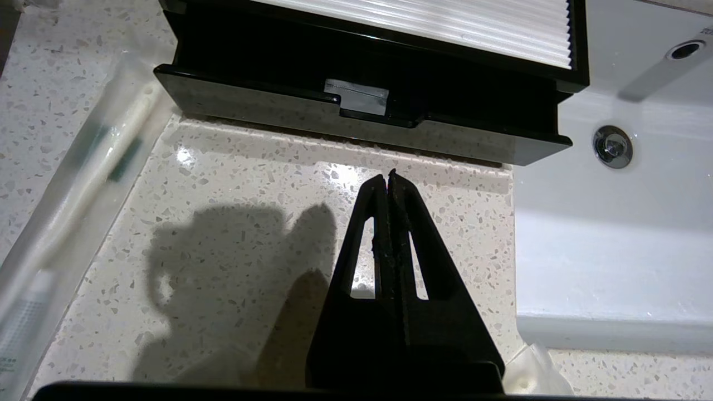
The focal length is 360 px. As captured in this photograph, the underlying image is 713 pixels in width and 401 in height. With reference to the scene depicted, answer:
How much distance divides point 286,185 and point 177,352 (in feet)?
0.352

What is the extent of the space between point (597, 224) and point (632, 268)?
0.062 metres

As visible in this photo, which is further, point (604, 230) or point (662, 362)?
point (604, 230)

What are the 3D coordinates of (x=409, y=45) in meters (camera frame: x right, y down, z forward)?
(0.025, -0.078, 0.175)

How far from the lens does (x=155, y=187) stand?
0.670ft

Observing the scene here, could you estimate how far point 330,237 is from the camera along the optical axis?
0.712 ft

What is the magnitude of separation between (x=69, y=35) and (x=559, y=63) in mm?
281

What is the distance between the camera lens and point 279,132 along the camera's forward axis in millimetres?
224

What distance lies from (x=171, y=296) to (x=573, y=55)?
0.831ft

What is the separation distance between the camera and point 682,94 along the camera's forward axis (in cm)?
44.7

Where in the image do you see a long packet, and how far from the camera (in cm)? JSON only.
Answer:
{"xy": [72, 183], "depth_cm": 18.6}

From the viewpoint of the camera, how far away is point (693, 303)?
410 millimetres

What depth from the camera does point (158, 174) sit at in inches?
8.12

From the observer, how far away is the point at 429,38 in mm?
178

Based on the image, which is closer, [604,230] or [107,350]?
[107,350]

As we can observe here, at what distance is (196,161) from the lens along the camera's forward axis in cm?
21.2

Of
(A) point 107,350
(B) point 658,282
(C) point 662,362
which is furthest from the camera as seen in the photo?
(B) point 658,282

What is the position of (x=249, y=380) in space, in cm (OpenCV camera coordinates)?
(-5.6, 9.2, 18.9)
